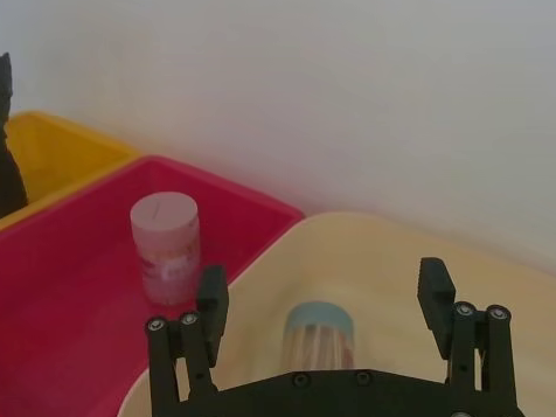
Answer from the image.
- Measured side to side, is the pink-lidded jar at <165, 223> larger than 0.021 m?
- Yes.
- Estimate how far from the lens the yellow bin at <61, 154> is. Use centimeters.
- 49.3 cm from the camera.
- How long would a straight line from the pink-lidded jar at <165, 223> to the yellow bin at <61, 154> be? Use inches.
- Somewhere around 9.3 in.
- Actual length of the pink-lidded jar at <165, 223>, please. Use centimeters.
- I'd say 8.9 cm.
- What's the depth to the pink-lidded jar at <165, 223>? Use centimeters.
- The pink-lidded jar at <165, 223> sits about 32.9 cm away.
